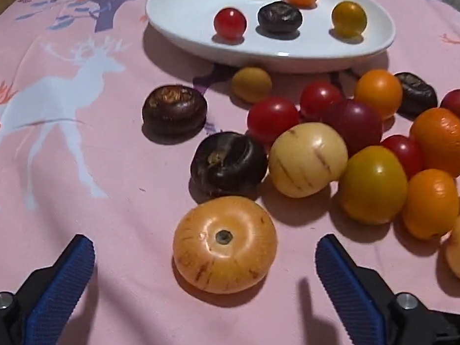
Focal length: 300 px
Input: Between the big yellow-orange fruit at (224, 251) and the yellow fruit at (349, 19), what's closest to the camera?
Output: big yellow-orange fruit
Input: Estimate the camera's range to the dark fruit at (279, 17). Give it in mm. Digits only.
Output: 253
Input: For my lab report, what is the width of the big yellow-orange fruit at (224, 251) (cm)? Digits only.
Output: 4.3
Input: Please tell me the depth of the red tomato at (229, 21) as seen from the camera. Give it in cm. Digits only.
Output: 25.0
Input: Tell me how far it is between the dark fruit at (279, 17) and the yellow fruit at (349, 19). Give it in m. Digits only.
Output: 0.071
